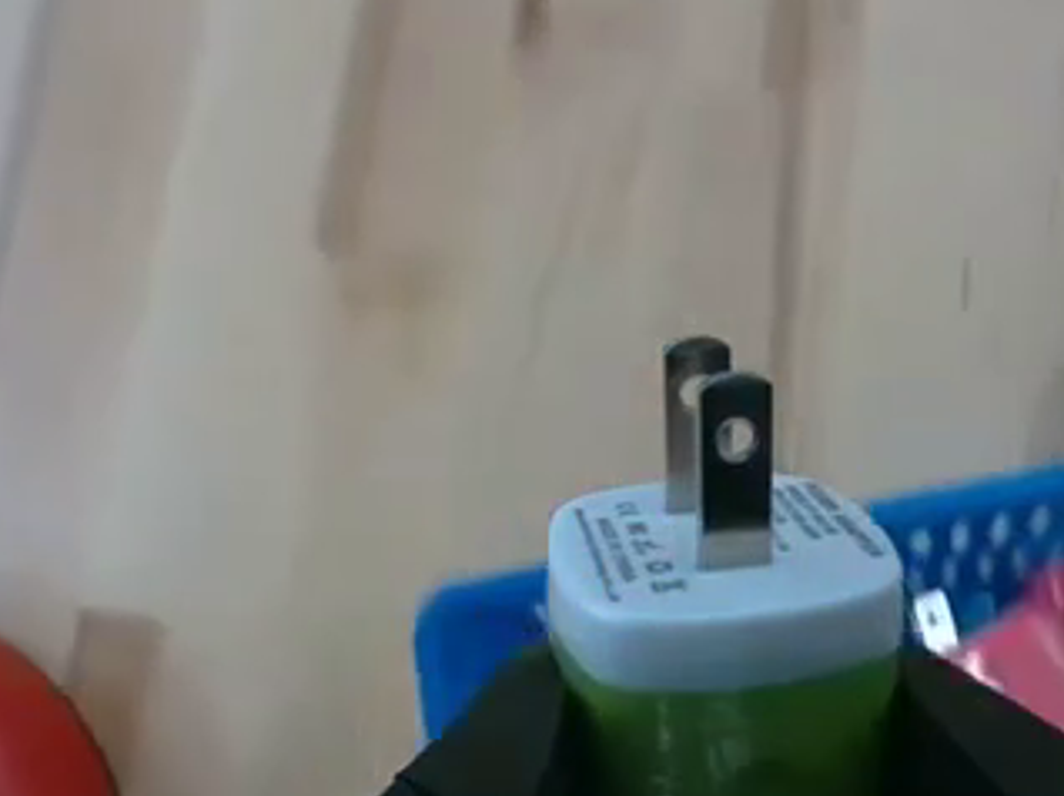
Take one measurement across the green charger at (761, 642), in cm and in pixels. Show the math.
Actual size ≈ 2.8 cm
Opposite edges: (553, 642), (898, 642)
Size in pixels = 898 - 553 = 345 px
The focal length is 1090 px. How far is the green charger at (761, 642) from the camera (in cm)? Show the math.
Depth = focal length · actual size / size in pixels = 1090 · 2.8 / 345 = 8.8 cm
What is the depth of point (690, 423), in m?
0.09
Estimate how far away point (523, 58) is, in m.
0.27
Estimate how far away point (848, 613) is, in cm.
8.4
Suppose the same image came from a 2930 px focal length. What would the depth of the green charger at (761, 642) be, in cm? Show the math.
Depth = focal length · actual size / size in pixels = 2930 · 2.8 / 345 = 23.8 cm
